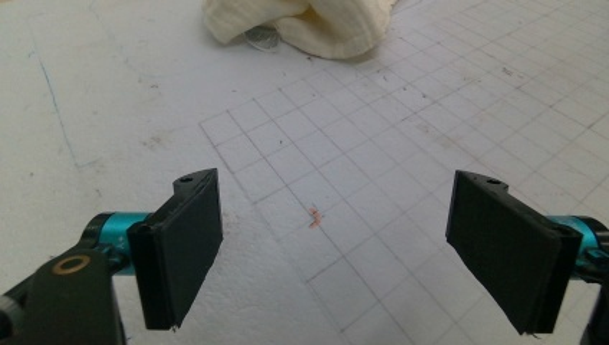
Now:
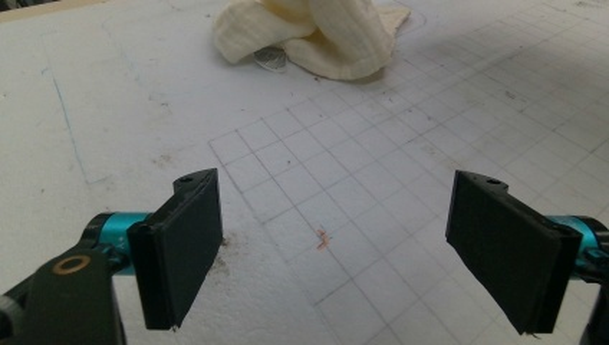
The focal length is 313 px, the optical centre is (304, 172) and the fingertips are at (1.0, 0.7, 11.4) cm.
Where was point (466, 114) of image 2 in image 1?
[461, 91]
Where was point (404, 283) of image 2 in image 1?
[396, 259]
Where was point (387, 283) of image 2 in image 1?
[379, 260]
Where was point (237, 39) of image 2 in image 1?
[228, 18]
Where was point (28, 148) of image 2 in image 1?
[15, 132]
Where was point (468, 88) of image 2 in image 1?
[464, 65]
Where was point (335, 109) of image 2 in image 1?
[328, 89]
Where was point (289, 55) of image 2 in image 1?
[281, 34]
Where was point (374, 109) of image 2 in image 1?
[368, 88]
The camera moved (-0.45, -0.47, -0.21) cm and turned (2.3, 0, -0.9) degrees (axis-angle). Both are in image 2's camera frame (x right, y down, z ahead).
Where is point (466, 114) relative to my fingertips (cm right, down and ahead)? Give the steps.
Same point in image 1: (461, 91)
Lens distortion: small
Without the rotation = (461, 91) rotated by (-2.3, 0, 0.9) degrees = (461, 107)
Disparity in y = 107 - 114 = -7 px, too small to triangulate
Depth by eye: about 21.9 cm
Right of the camera = (x - centre x) * depth / focal length = (466 - 304) * 21.9 / 313 = 11.3 cm
Down from the camera = (y - centre y) * depth / focal length = (114 - 172) * 21.9 / 313 = -4.1 cm
From the fingertips = (right, down, depth) - fingertips = (11.3, -4.1, 21.9) - (1.0, 0.7, 11.4) = (10.3, -4.8, 10.5) cm
Between the fingers? no
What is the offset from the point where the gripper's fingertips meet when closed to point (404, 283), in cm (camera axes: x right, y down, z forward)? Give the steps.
Same point in image 1: (396, 259)
Lens distortion: small
Without the rotation = (396, 259) rotated by (-2.3, 0, 0.9) degrees = (396, 274)
Disparity in y = 274 - 283 = -9 px, too small to triangulate
Depth by eye: about 14.1 cm
Right of the camera = (x - centre x) * depth / focal length = (404 - 304) * 14.1 / 313 = 4.5 cm
Down from the camera = (y - centre y) * depth / focal length = (283 - 172) * 14.1 / 313 = 5.0 cm
From the fingertips = (right, down, depth) - fingertips = (4.5, 5.0, 14.1) - (1.0, 0.7, 11.4) = (3.5, 4.3, 2.7) cm
Between the fingers? no
